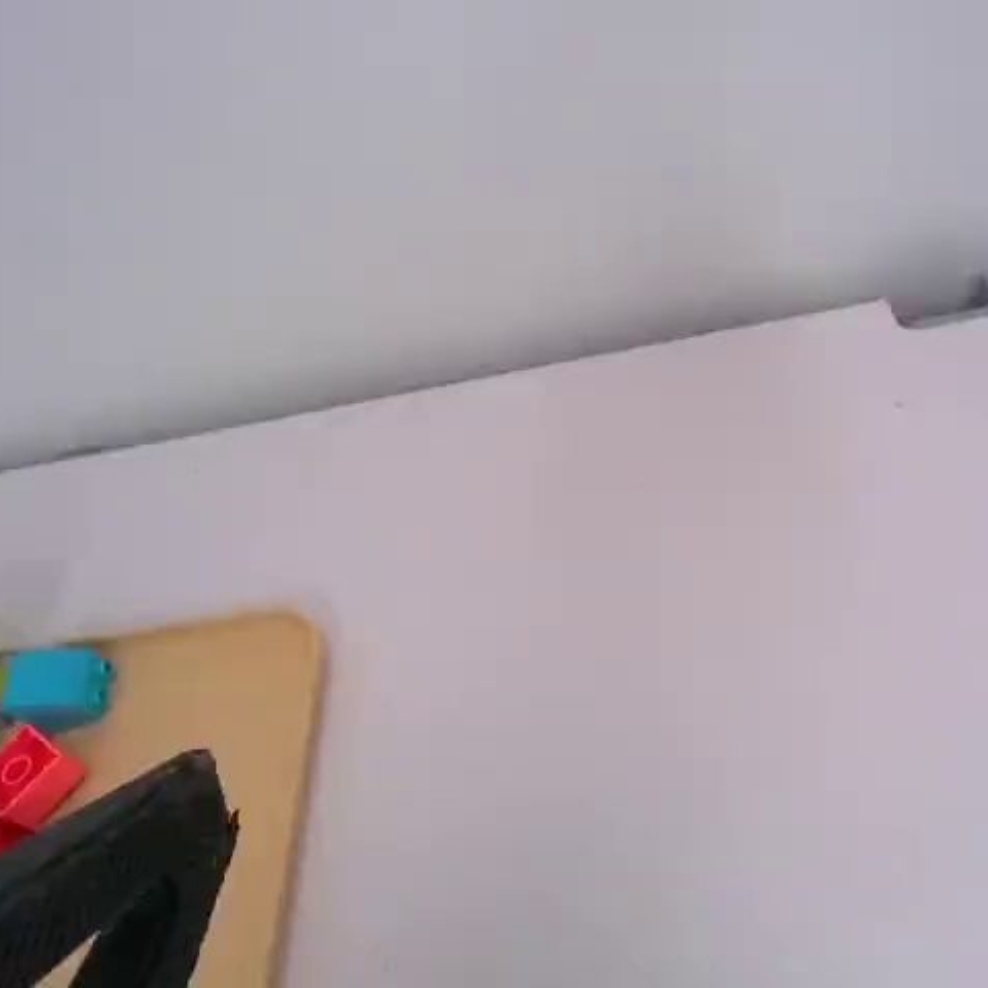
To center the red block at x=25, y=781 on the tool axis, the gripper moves 10.3 in to the left and 7.7 in down.
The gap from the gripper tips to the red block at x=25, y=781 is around 15.0 in.
